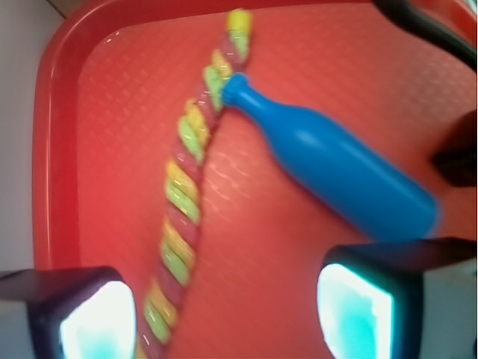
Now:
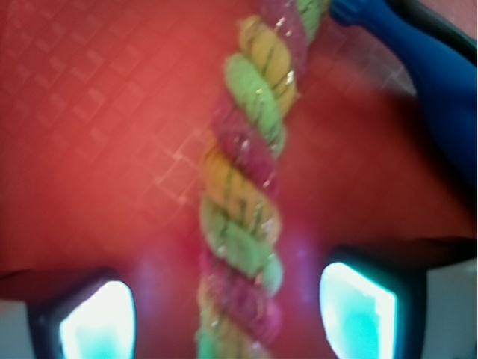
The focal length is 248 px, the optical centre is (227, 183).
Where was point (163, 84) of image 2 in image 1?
[159, 123]
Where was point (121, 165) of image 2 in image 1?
[136, 164]
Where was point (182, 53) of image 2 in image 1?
[170, 107]
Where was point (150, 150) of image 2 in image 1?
[151, 157]
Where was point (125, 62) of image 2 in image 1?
[140, 111]
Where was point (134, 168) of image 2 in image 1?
[143, 166]
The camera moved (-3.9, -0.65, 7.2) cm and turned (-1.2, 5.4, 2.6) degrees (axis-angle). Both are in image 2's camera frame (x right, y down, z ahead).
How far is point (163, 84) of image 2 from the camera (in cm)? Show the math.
Match in image 1: (159, 123)
Lens distortion: small
With the camera's turn undone = (159, 123) rotated by (1.2, -5.4, -2.6) degrees = (130, 119)
Parallax in y = 119 - 84 = 35 px
Pixels from centre = 119 - 183 = -64 px
Depth = (focal length * move down - pixels from centre * move ahead) / parallax = (248 * (-0.65) - (-64) * 7.2) / 35 = (-161.2 - (-460.8)) / 35 = 299.6 / 35 = 8.6 cm
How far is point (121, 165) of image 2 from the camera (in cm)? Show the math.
Match in image 1: (136, 164)
Lens distortion: small
With the camera's turn undone = (136, 164) rotated by (1.2, -5.4, -2.6) degrees = (107, 163)
Parallax in x = 107 - 121 = -14 px
Pixels from centre = 107 - 227 = -120 px
Depth = (focal length * move right - pixels from centre * move ahead) / parallax = (248 * (-3.9) - (-120) * 7.2) / (-14) = (-967.2 - (-864)) / (-14) = -103.2 / (-14) = 7.4 cm
